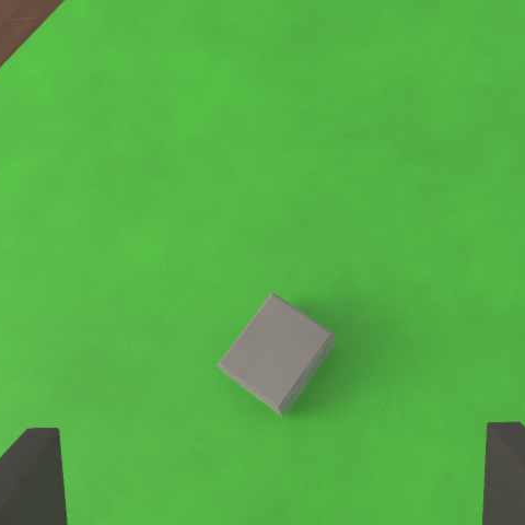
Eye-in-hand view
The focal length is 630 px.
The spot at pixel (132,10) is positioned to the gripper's left.
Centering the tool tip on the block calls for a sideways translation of 0.003 m to the right.
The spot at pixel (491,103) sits 0.168 m from the gripper's fingertips.
